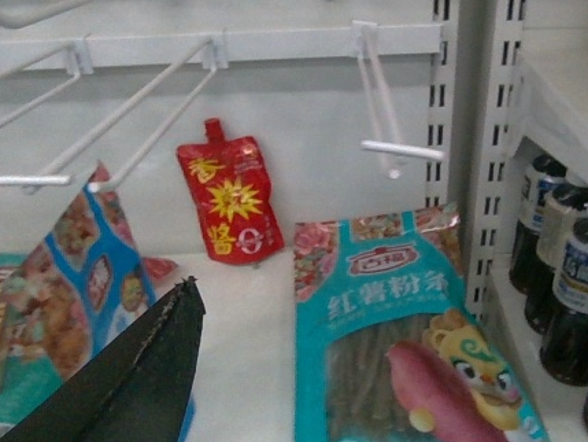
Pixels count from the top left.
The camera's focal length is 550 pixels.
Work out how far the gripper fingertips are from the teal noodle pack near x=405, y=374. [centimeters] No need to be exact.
38 cm
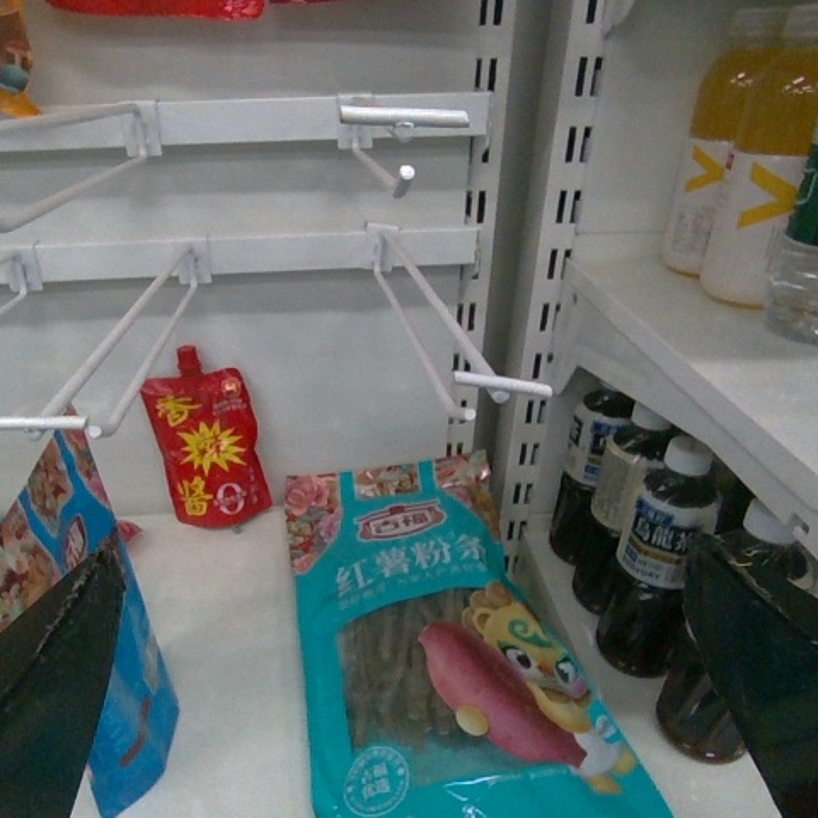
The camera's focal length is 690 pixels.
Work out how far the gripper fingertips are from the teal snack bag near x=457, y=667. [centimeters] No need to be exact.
38 cm
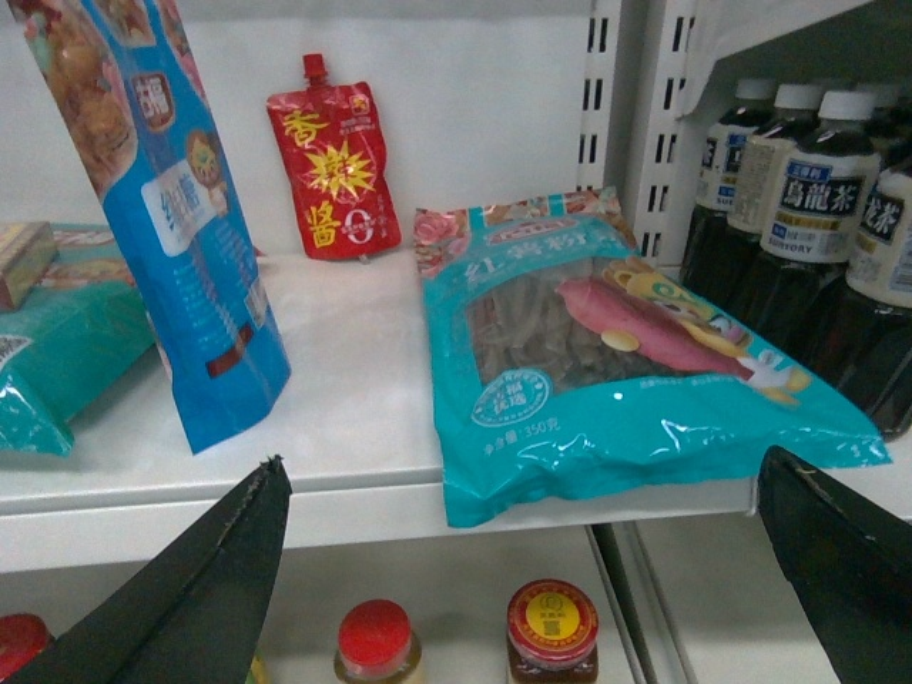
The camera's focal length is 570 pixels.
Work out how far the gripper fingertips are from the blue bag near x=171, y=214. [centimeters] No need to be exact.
23 cm
